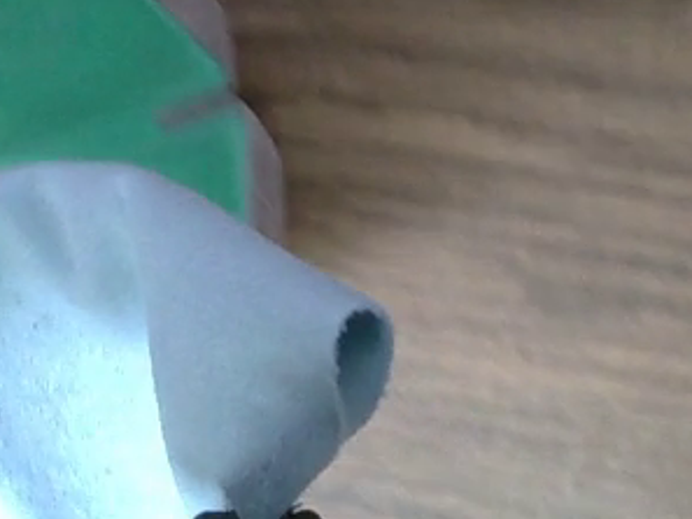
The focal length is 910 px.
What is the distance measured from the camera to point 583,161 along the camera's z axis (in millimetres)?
175

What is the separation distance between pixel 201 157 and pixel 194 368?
3.28 inches

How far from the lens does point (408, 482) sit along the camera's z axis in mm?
200

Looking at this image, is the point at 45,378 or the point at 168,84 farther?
the point at 168,84

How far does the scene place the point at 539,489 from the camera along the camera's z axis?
193 millimetres

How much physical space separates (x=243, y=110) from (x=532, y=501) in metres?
0.100

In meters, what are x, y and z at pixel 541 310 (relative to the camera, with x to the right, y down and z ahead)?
(0.038, 0.010, 0.184)

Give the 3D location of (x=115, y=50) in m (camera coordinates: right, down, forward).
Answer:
(-0.045, -0.041, 0.174)

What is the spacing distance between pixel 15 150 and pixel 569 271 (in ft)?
0.394

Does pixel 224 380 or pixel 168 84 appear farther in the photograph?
pixel 168 84

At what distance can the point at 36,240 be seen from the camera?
0.117 metres

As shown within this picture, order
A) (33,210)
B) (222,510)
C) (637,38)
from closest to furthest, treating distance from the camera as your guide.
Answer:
(222,510)
(33,210)
(637,38)

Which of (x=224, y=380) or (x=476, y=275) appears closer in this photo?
(x=224, y=380)

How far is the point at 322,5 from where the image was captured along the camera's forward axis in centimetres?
18.1

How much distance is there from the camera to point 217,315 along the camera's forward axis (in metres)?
0.103

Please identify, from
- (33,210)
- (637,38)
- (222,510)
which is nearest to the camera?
(222,510)

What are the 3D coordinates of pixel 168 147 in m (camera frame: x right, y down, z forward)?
(-0.036, -0.023, 0.180)

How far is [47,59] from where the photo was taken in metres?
0.175

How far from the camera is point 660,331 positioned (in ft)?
0.588

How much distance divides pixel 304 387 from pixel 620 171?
9.9 cm

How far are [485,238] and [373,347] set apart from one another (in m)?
0.075

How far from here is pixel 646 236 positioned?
17.6 centimetres

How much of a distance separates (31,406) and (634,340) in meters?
0.114
